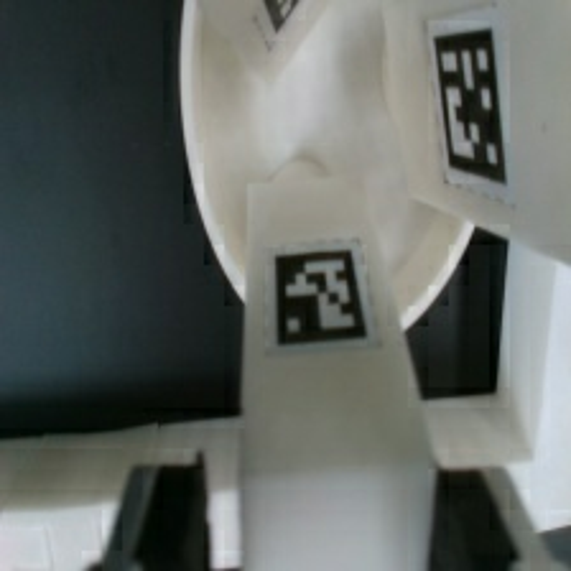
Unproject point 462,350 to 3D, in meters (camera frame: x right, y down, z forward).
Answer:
(0.076, 0.017, 0.177)

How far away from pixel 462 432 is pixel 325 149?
87 mm

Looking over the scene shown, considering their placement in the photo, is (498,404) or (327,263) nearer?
(327,263)

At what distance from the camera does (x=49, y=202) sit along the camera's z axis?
16.0 cm

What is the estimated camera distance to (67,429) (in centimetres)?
18.0

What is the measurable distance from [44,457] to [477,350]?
0.615ft

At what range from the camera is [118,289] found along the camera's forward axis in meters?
0.168

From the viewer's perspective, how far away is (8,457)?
0.561 feet

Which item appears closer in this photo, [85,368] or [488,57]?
[488,57]

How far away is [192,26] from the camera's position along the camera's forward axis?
123 millimetres

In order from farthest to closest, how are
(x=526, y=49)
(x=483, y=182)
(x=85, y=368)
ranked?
(x=85, y=368) → (x=483, y=182) → (x=526, y=49)

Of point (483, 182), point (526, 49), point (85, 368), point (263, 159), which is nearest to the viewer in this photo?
point (526, 49)

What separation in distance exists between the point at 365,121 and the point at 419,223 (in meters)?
0.031

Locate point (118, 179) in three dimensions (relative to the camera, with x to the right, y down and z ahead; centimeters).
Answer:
(-6.7, -2.2, 15.9)

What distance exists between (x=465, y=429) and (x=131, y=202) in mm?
146

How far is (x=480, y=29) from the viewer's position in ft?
0.289

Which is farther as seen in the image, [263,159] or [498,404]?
[498,404]

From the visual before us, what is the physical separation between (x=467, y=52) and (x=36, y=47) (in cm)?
14.6

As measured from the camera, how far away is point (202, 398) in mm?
179

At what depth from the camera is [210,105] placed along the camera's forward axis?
0.139 m

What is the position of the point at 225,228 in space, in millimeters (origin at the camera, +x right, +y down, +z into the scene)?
(-22, -10, 138)

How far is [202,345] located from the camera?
0.174 metres

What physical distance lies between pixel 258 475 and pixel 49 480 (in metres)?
0.137
